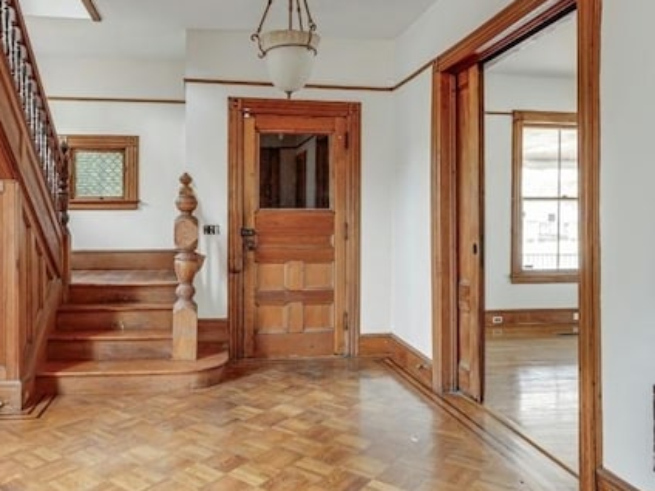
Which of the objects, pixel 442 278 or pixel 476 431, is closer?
pixel 476 431

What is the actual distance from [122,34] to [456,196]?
3290 millimetres

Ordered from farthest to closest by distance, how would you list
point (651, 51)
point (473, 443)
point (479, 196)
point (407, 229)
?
point (407, 229) → point (479, 196) → point (473, 443) → point (651, 51)

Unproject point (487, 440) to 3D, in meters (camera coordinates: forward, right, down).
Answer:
(3.11, 0.88, 1.08)

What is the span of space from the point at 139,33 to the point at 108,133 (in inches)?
53.7

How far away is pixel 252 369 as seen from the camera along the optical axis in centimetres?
443

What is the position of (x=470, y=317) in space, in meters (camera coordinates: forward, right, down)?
(3.82, 0.99, 0.49)

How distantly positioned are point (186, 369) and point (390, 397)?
146cm

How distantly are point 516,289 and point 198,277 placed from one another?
3.56 metres

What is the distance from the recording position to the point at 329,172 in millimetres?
4859

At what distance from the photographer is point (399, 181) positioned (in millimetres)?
4756

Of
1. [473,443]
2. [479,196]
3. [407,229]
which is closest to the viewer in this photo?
[473,443]

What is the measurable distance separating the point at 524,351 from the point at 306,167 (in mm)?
2705

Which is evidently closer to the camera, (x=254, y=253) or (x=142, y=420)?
(x=142, y=420)

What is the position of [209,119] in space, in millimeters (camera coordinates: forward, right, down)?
(4575, -1035, -1102)

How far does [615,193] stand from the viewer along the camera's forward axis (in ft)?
7.38

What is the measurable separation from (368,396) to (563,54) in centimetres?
378

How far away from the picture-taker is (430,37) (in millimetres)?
4088

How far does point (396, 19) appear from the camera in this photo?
4.31 meters

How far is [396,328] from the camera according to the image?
4863 mm

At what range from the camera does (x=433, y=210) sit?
4.03 metres

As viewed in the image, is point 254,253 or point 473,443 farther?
point 254,253

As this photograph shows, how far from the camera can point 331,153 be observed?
15.9ft
